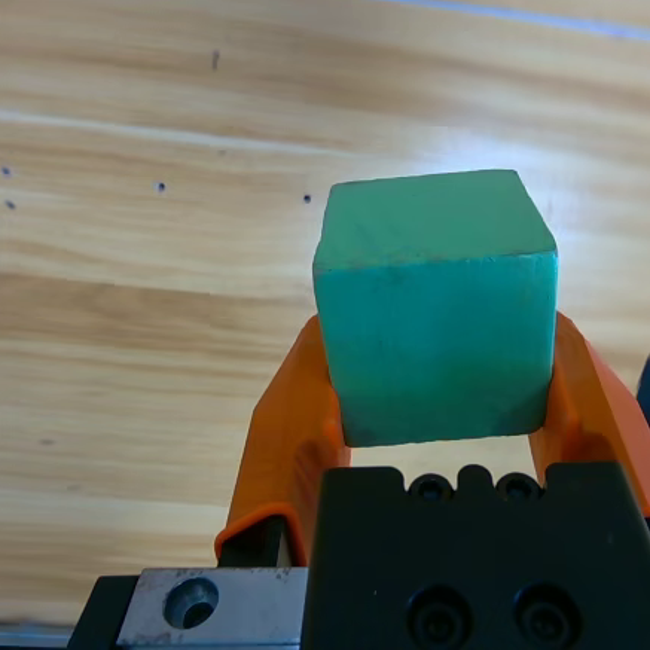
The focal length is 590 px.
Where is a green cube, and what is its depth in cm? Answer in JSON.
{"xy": [438, 310], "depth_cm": 10.0}
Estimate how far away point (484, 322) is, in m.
0.102
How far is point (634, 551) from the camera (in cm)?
6.8
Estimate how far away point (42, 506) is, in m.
0.344
